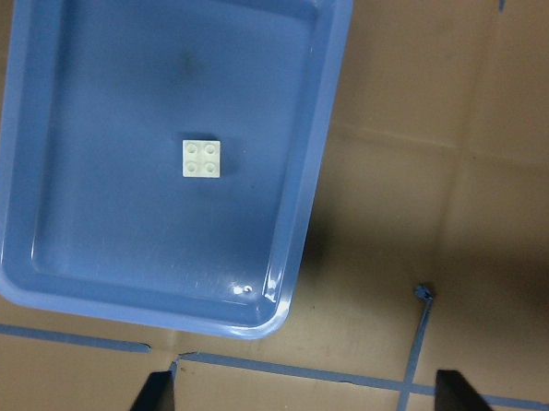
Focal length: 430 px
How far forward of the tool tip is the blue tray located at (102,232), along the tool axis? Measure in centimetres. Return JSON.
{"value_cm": 23.8}
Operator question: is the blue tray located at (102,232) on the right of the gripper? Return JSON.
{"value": false}
